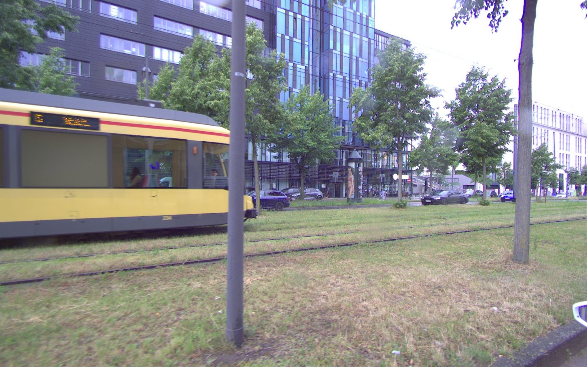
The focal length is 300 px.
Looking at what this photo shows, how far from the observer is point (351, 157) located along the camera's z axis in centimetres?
2979

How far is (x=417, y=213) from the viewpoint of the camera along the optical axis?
1450 centimetres

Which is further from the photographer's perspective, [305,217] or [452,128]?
[452,128]

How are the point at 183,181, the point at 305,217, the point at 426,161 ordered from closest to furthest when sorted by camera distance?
1. the point at 183,181
2. the point at 305,217
3. the point at 426,161

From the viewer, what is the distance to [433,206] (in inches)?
766

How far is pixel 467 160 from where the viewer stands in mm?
44172

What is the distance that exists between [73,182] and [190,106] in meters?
3.36

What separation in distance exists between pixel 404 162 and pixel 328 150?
1530cm

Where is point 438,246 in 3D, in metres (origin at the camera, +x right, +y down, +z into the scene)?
(3.18, 1.31, 6.70)

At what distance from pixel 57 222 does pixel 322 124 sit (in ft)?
79.9

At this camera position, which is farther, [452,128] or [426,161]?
[426,161]

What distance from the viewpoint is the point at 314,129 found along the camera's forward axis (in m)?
29.6

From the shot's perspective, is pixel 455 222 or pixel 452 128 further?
pixel 452 128

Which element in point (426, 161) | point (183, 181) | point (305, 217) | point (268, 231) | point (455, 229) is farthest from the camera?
point (426, 161)

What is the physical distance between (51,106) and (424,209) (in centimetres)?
1667

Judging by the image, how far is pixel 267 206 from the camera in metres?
9.54

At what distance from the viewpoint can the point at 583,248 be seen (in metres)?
6.55

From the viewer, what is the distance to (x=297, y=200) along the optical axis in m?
25.7

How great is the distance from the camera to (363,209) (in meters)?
17.2

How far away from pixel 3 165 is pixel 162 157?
4365mm

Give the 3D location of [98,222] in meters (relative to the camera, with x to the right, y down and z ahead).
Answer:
(-4.52, 0.81, 6.89)

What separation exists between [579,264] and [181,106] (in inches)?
366

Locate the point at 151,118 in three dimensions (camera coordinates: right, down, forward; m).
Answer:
(-3.64, -1.63, 7.60)
